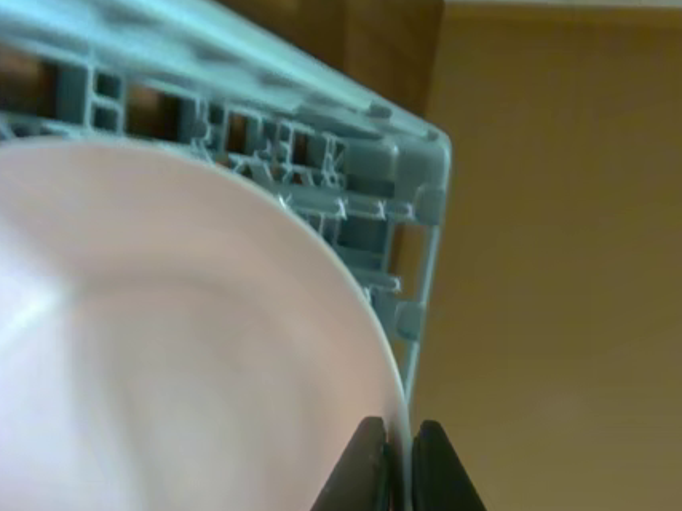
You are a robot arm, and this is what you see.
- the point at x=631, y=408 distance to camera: 53.7 centimetres
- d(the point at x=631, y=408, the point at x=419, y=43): 46.3 centimetres
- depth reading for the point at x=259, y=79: 21.9 centimetres
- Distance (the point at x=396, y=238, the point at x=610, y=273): 27.8 centimetres
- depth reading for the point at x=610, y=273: 54.5 centimetres
